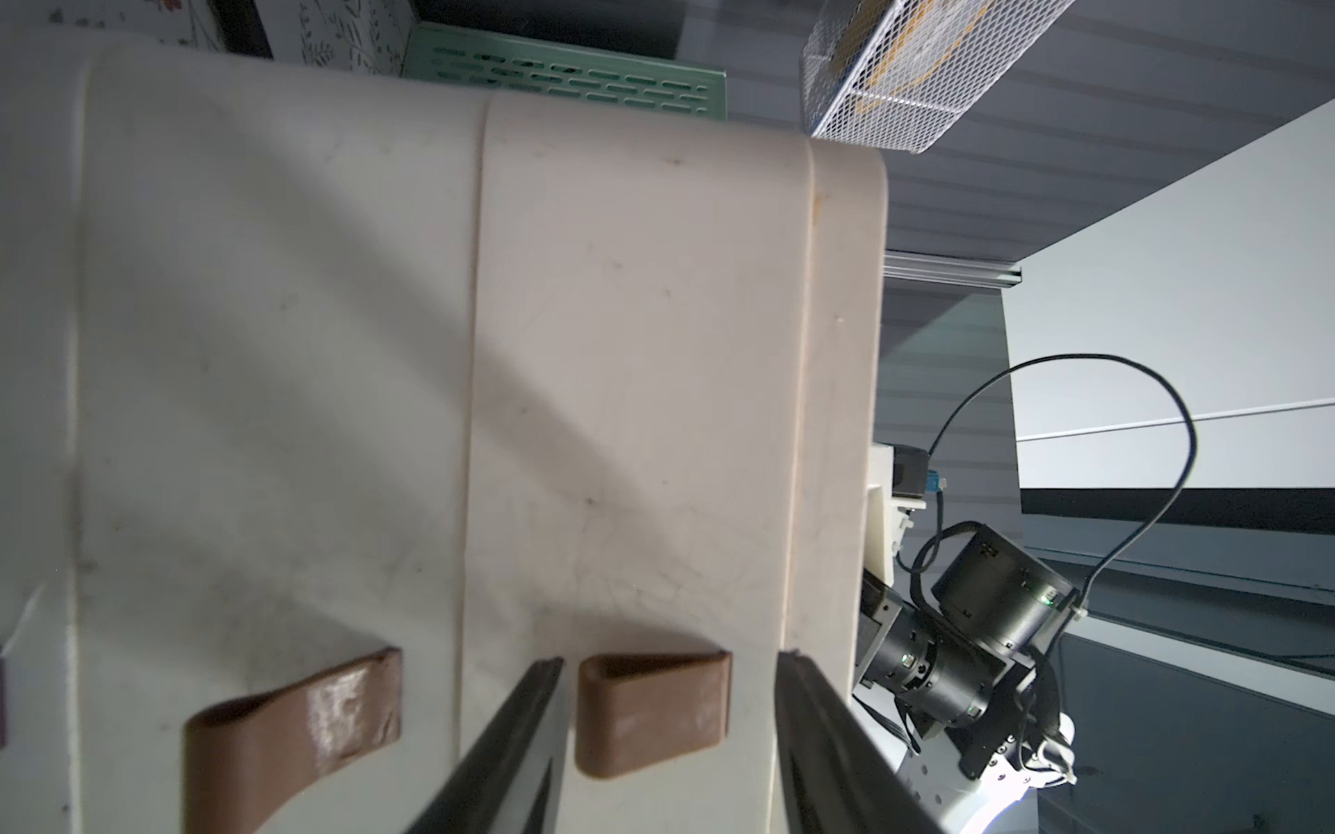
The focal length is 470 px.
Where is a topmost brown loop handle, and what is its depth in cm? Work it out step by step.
Position in the image: (649, 712)
Edge pixels: (576, 717), (729, 713)
Size in pixels = √((729 - 576)² + (717 - 713)²) = 153 px
Actual size ≈ 3.4 cm
Depth = focal length × actual size / size in pixels = 470 × 3.4 / 153 = 10.4 cm
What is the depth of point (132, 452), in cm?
9.8
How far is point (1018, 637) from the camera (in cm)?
30.1
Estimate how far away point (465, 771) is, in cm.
6.6
